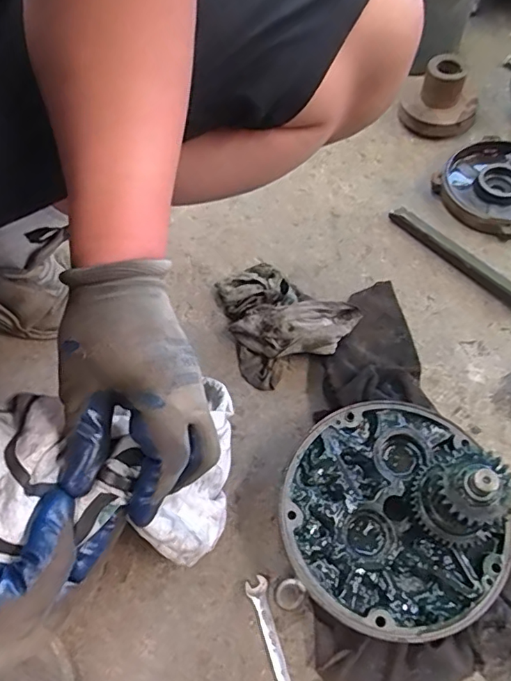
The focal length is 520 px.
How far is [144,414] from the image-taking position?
0.29m

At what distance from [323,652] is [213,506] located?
166mm

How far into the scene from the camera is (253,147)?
1.384ft

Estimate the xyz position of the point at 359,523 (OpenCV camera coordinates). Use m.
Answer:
(0.102, 0.179, 0.502)

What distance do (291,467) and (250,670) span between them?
0.617ft

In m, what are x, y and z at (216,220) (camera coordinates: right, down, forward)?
(-0.055, -0.171, 0.755)

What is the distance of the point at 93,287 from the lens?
310 mm

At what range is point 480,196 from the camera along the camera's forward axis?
2.438ft

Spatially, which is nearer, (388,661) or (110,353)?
(110,353)

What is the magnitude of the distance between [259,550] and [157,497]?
0.26 m

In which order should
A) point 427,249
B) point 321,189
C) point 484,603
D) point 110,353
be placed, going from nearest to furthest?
1. point 110,353
2. point 484,603
3. point 427,249
4. point 321,189

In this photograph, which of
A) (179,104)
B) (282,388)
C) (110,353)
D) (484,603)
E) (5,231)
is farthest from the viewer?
(282,388)

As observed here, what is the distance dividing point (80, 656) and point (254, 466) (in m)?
0.24

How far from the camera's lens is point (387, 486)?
0.51 metres

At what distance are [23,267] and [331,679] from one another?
50.3 cm

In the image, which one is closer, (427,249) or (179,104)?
(179,104)

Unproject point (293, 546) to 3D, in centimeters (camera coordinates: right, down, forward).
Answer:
(3.6, 19.3, 48.1)

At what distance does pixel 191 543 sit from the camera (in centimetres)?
43.6

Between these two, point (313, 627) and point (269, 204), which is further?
point (269, 204)

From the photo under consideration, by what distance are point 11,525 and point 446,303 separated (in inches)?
21.72

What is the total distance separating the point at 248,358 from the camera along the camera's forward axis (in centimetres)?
63.0

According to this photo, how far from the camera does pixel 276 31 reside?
371 mm

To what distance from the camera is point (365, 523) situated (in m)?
0.50
